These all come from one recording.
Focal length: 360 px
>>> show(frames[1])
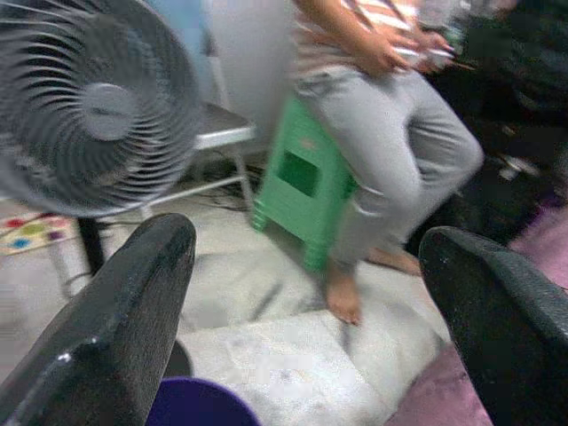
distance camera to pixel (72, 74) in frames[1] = 37 cm
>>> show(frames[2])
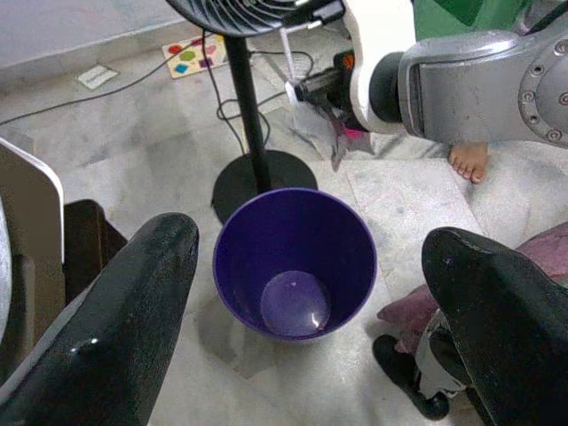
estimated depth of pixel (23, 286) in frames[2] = 30 cm
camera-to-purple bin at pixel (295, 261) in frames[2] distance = 84 cm
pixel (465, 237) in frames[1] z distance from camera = 9 cm
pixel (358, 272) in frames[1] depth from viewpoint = 126 cm
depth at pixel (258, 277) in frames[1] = 114 cm
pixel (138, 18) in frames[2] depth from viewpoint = 119 cm
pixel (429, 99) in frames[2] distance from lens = 22 cm
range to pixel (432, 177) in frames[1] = 102 cm
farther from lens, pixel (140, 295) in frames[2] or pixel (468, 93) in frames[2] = pixel (468, 93) in frames[2]
